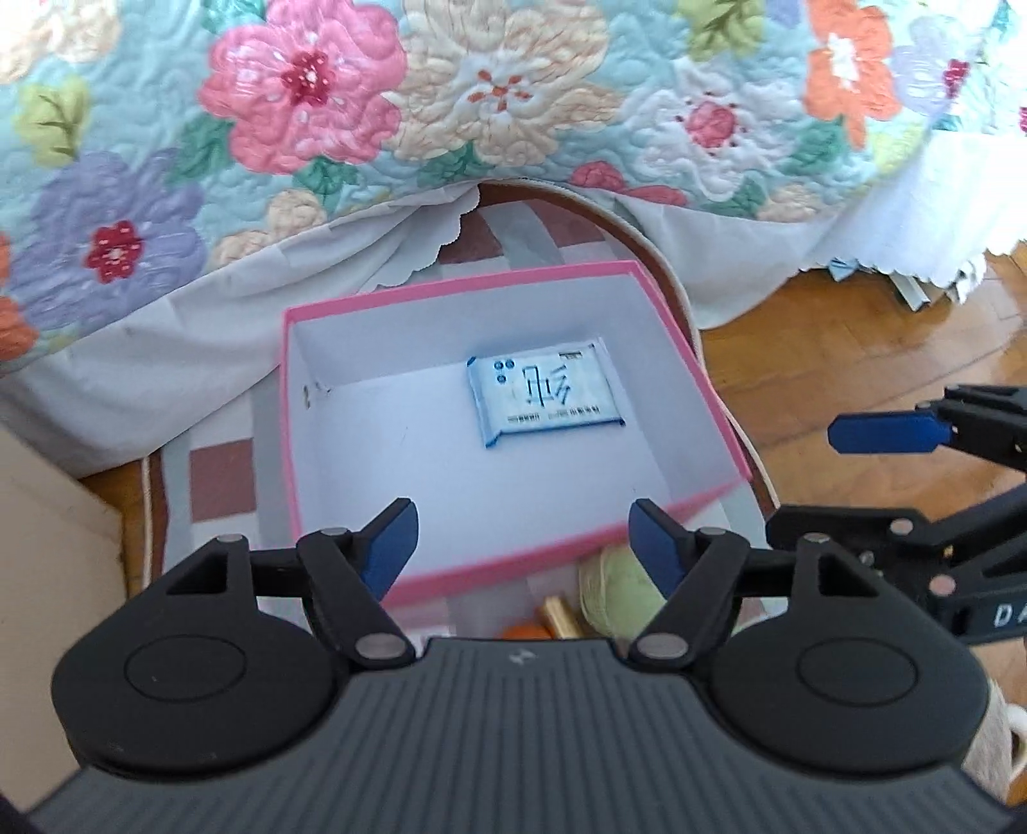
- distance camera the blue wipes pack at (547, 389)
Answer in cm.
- 41.4 centimeters
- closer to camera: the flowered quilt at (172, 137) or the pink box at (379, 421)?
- the flowered quilt
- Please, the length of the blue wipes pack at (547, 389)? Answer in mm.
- 121 millimeters
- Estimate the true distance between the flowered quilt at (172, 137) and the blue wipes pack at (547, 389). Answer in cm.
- 36.7 centimeters
